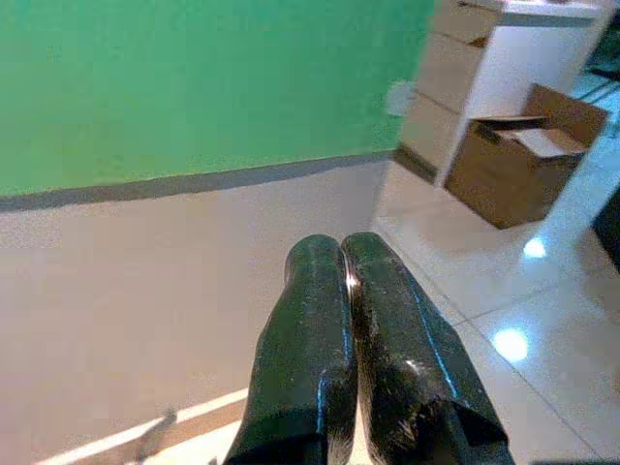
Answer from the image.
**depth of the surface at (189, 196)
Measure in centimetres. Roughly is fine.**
about 45 centimetres

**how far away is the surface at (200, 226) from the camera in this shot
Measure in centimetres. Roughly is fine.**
about 48 centimetres

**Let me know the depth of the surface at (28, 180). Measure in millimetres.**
about 362 millimetres

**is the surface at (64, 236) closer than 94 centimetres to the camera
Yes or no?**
yes

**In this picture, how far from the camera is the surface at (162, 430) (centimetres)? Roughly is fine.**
about 75 centimetres

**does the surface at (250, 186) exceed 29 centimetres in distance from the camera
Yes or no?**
yes

